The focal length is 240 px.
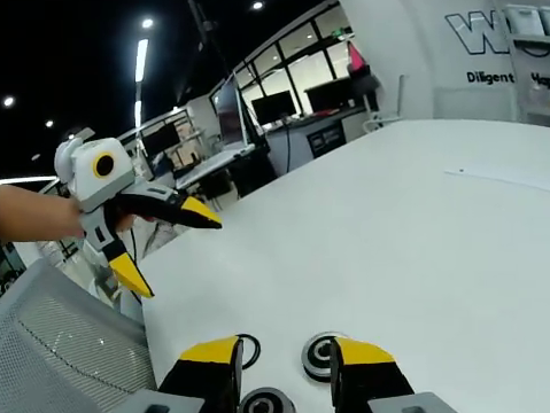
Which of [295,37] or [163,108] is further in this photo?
[163,108]

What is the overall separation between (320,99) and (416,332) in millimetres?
2885

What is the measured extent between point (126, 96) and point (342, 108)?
329.0 cm

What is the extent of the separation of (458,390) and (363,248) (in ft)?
0.680

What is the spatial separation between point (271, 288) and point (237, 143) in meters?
0.562

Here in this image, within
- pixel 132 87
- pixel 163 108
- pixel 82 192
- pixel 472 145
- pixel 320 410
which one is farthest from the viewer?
pixel 163 108

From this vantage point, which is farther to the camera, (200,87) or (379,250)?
(200,87)

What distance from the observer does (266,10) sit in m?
2.506

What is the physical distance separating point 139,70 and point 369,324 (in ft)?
10.944

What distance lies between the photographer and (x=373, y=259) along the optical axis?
262 mm

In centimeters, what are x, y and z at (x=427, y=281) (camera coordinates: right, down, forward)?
(15.2, 7.4, 20.0)

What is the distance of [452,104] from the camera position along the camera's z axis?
83.1 centimetres

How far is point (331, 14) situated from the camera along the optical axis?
2.412 metres

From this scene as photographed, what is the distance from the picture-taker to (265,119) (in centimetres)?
234.4

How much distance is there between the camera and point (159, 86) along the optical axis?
11.055 ft

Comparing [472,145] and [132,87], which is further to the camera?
[132,87]

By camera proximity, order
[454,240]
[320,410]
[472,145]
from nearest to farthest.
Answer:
[320,410] → [454,240] → [472,145]

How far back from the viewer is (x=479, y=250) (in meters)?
0.197

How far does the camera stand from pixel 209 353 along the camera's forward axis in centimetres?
8.3

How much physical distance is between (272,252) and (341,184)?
0.232 metres

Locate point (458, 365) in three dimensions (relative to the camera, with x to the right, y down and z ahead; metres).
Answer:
(0.136, 0.118, 0.113)

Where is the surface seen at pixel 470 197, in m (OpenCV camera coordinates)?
(0.297, -0.018, 0.284)

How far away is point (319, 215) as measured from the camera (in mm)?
404
